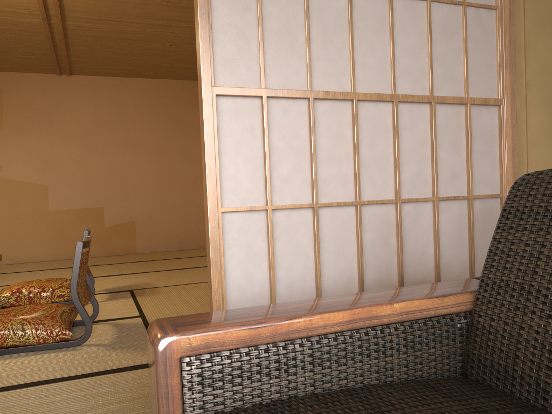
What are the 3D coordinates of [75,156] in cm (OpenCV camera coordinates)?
(-273, -82, 652)

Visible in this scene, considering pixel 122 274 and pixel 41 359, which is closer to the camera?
pixel 41 359

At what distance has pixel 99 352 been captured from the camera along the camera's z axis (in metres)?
2.36

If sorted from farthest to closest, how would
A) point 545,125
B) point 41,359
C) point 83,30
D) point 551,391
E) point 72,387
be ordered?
point 83,30 → point 41,359 → point 72,387 → point 545,125 → point 551,391

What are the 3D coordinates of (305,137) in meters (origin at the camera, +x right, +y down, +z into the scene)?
(0.16, -0.42, 2.52)

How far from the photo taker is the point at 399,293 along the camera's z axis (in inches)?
37.5

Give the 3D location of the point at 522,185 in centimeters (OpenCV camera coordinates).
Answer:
(47, -6, 92)

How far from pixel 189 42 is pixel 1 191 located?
3.17 meters

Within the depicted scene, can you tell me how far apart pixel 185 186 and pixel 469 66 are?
4.64 meters

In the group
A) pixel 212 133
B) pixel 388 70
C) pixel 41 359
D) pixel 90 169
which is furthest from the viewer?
pixel 90 169

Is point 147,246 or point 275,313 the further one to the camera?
point 147,246

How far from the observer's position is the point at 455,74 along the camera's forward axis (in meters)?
3.26

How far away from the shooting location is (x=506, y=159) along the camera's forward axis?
4.96ft

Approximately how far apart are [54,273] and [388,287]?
401 centimetres

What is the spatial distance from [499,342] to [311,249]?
167 centimetres

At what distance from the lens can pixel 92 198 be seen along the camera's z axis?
6.62 m

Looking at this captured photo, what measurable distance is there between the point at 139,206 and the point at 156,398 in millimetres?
6368

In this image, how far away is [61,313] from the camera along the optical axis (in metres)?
2.66

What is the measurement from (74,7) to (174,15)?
880 millimetres

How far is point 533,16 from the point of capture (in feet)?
5.29

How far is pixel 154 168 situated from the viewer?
22.7ft

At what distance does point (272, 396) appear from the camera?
2.61 feet

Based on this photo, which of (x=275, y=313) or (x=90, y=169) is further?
(x=90, y=169)
